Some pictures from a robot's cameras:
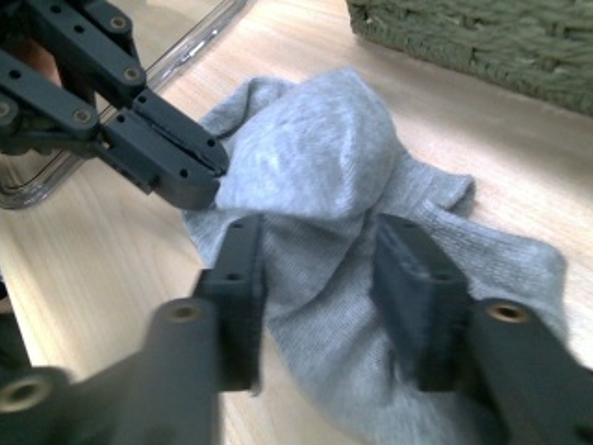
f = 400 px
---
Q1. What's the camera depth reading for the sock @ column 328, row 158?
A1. 9.0 cm

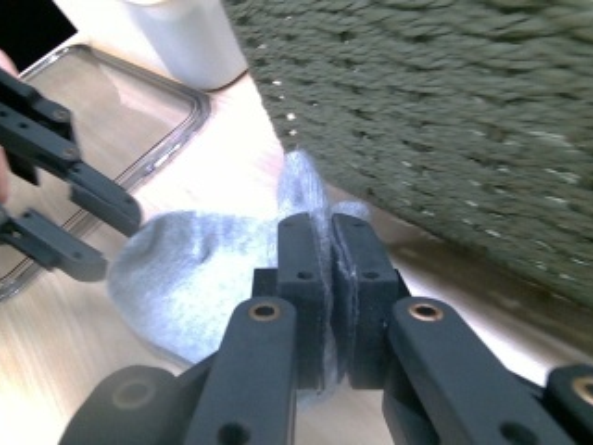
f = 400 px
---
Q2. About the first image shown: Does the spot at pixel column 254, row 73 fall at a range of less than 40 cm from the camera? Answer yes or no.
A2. yes

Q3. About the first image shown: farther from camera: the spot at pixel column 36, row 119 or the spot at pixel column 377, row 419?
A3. the spot at pixel column 36, row 119

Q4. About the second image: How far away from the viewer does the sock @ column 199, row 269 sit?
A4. 18.7 cm

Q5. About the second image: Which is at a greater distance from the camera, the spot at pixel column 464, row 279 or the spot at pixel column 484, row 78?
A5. the spot at pixel column 464, row 279

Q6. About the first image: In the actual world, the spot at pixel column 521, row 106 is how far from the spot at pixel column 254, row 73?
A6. 12.2 cm

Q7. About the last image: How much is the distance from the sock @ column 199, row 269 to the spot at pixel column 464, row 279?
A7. 11.5 cm

